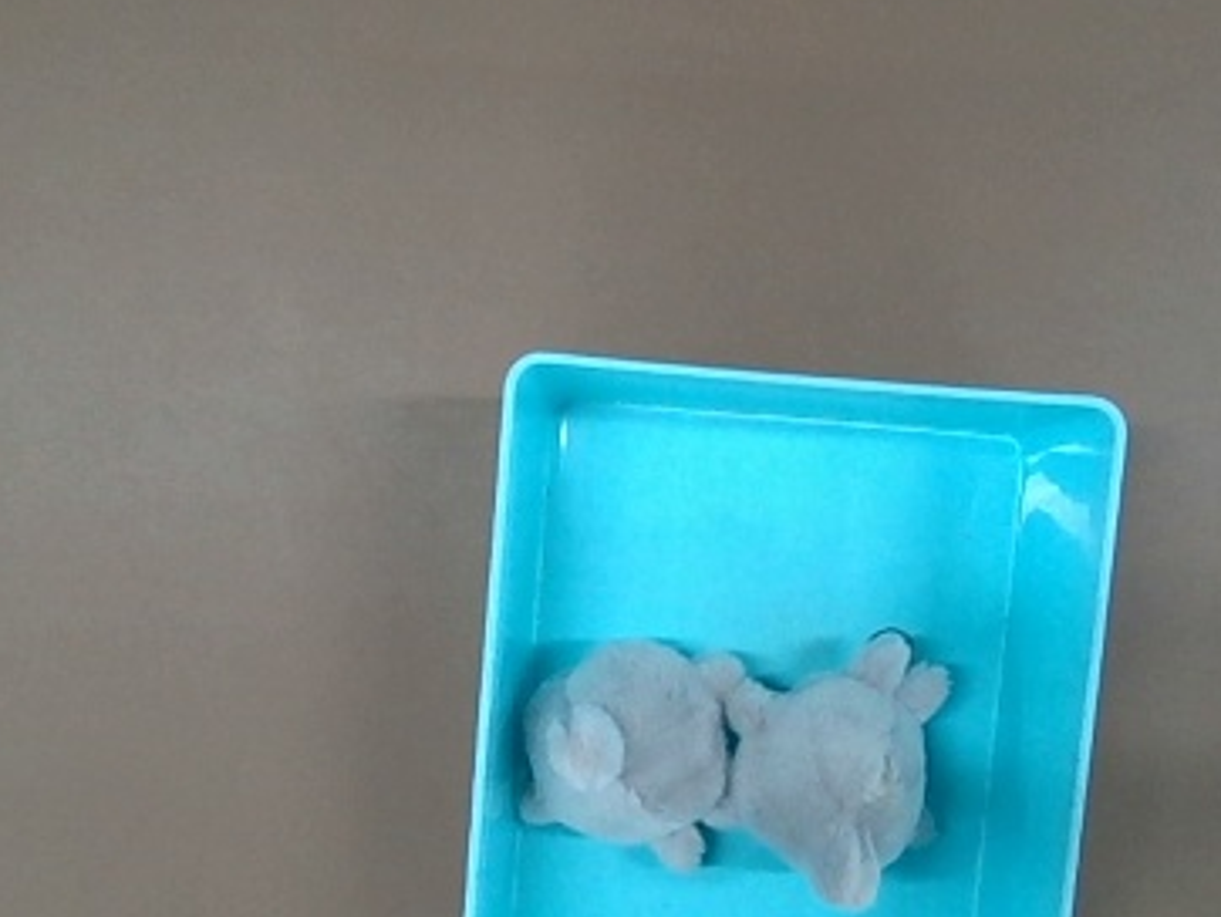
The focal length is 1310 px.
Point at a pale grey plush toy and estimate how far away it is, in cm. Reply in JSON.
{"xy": [828, 780], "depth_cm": 54.8}
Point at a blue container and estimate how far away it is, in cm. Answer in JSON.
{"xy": [767, 517], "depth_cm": 61.2}
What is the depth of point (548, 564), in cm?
61.4
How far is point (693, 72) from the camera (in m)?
0.596
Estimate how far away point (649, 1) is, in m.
0.595
